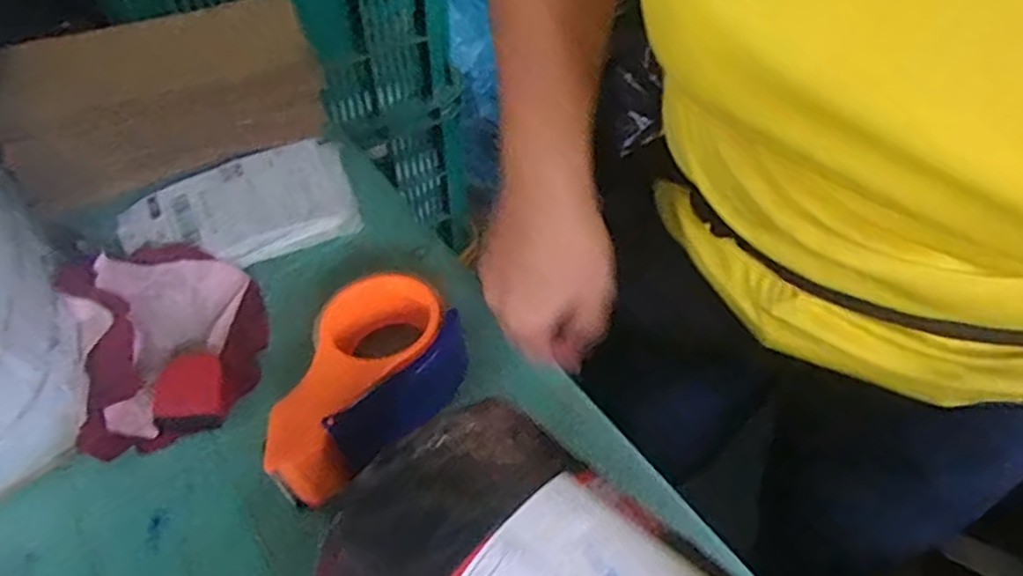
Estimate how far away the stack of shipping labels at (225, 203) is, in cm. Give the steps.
Edges: (124, 250), (348, 179)
Physical size ≈ 19.9 cm
Apparent size = √((348 − 124)² + (250 − 179)²) = 235 px
Focal length ≈ 680 px
Depth = focal length × physical size ÷ apparent size = 680 × 19.9 ÷ 235 = 57.6 cm
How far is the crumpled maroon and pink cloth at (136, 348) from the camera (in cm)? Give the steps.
Edges: (151, 246), (151, 452)
Physical size ≈ 14.9 cm
Apparent size = 452 − 246 = 206 px
Depth = focal length × physical size ÷ apparent size = 680 × 14.9 ÷ 206 = 49.2 cm
